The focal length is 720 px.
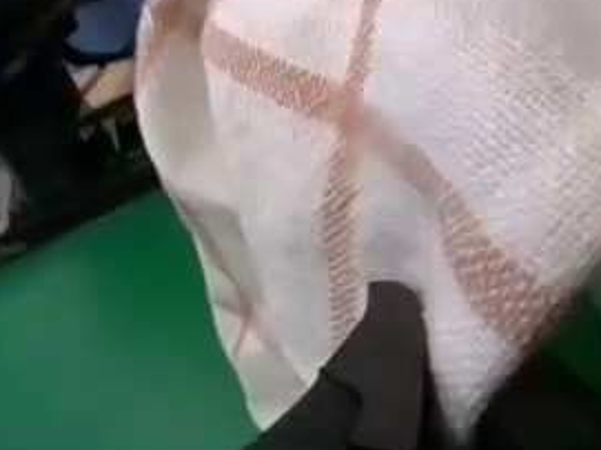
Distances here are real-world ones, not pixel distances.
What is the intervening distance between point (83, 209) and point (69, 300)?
60 millimetres

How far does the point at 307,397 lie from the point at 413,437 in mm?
12

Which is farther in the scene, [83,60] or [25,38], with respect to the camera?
[83,60]

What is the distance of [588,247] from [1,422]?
12.16 inches

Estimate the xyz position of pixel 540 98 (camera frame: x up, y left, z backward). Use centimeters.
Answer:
(1.5, -2.8, -8.1)

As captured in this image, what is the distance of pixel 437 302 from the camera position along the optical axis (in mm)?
85

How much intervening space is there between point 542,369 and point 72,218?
0.363 meters

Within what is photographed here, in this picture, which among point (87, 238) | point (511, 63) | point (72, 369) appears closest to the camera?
point (511, 63)

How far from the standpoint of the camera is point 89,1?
2.220 m

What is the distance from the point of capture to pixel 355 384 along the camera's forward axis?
72 millimetres

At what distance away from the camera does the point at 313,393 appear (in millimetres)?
71

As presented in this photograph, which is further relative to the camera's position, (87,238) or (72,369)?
(87,238)

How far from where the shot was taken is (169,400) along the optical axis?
0.298 metres

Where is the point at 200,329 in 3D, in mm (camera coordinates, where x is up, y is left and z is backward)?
(-45, 43, -319)

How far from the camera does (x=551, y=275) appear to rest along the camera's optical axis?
0.240ft

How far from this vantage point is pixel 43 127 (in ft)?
1.251

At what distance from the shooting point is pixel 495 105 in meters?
0.084

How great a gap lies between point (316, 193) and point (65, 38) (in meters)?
0.320

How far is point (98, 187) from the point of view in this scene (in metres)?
0.403

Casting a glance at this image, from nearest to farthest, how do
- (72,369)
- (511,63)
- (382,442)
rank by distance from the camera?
(382,442) < (511,63) < (72,369)

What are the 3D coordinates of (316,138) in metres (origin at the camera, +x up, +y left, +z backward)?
(0.013, -0.003, -0.111)
